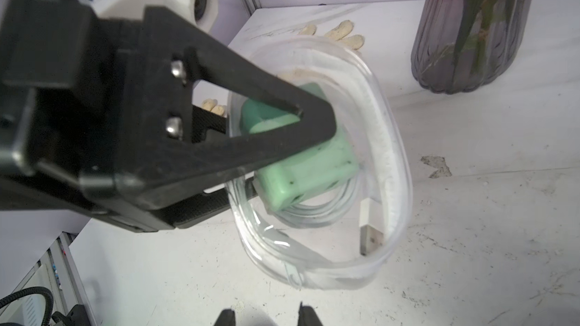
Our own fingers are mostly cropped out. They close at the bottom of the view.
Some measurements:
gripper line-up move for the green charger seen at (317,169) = Right 0.9 inches, up 1.9 inches
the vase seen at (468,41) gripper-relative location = Right 8.6 inches, up 4.2 inches, forward 9.0 inches
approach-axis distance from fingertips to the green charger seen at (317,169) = 1.2 inches
